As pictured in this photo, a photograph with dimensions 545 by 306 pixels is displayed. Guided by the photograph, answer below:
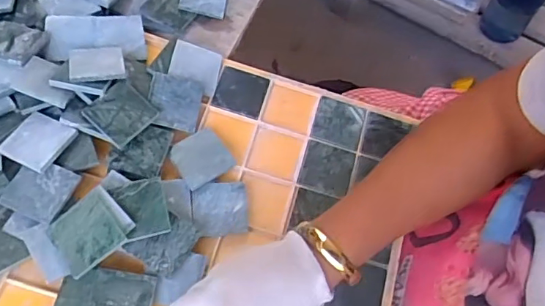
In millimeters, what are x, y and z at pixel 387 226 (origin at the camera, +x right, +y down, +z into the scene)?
(90, 57, 395)

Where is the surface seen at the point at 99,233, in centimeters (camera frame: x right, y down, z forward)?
(-13.9, 6.5, 40.8)

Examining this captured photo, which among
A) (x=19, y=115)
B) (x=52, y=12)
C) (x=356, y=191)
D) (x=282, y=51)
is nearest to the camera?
(x=356, y=191)

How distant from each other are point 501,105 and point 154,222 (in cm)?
29.2

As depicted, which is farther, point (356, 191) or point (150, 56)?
point (150, 56)

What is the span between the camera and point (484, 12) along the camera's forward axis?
1045 millimetres

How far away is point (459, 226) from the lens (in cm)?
43.7

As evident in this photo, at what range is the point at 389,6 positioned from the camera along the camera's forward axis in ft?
3.66

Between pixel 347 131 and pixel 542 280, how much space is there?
0.796 feet

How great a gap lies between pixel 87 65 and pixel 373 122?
28.1cm

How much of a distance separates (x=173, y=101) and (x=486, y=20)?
0.81 meters

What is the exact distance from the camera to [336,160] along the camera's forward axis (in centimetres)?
49.5

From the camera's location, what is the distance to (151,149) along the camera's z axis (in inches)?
18.14

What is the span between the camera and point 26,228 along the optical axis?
418 millimetres

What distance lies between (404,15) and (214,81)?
727mm

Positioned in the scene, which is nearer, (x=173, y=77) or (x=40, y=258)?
(x=40, y=258)

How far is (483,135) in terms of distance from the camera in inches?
15.36

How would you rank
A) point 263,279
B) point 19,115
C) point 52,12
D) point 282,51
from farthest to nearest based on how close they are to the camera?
point 282,51
point 52,12
point 19,115
point 263,279

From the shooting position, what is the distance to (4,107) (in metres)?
0.45

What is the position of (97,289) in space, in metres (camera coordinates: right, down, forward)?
(-0.142, 0.111, 0.410)

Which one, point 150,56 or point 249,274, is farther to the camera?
point 150,56

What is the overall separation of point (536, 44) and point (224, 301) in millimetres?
929

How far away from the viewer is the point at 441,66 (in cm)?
111.0
